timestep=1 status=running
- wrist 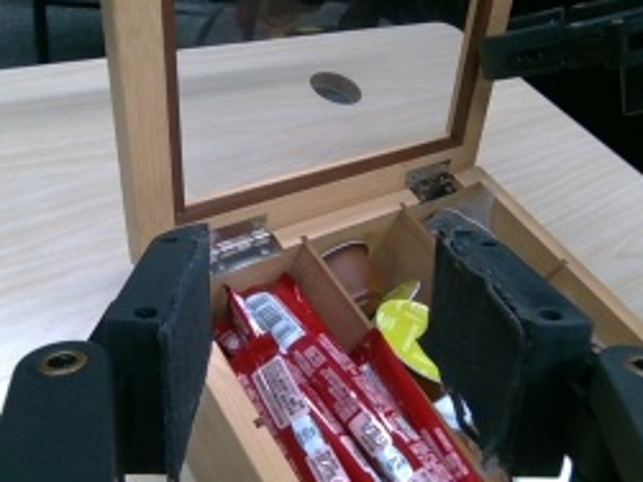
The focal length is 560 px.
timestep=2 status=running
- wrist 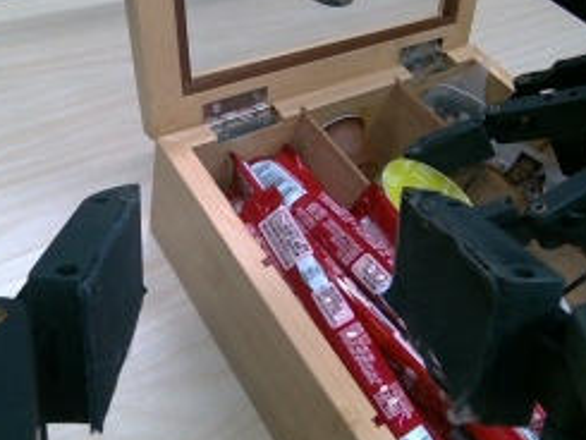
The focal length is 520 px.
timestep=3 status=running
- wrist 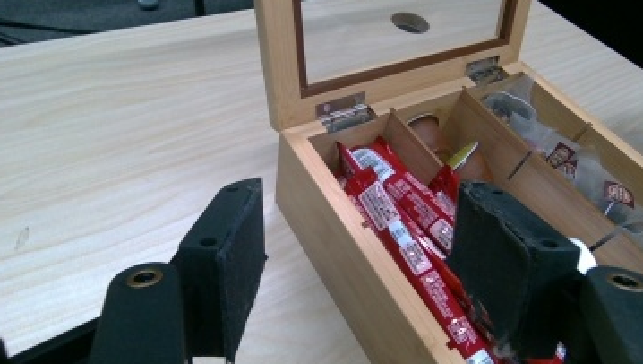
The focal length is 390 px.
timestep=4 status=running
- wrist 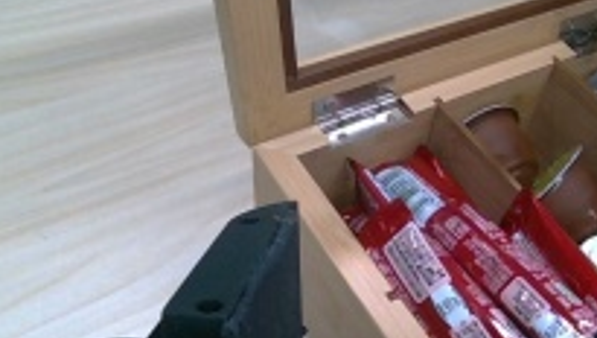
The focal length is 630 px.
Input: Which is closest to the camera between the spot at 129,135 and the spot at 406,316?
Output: The spot at 406,316.
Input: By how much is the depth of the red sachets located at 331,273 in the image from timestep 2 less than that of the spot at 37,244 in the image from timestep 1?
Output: 91mm.
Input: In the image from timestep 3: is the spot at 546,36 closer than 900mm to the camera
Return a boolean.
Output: True
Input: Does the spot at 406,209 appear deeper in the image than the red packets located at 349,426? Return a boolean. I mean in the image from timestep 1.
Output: True
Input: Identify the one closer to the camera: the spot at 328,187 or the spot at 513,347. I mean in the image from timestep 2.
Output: The spot at 513,347.
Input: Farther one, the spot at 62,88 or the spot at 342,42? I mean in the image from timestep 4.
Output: The spot at 62,88.
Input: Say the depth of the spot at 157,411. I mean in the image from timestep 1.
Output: 76mm.
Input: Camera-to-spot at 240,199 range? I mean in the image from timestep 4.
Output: 320mm.
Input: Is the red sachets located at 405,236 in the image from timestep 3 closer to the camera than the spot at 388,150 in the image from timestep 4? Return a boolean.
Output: True
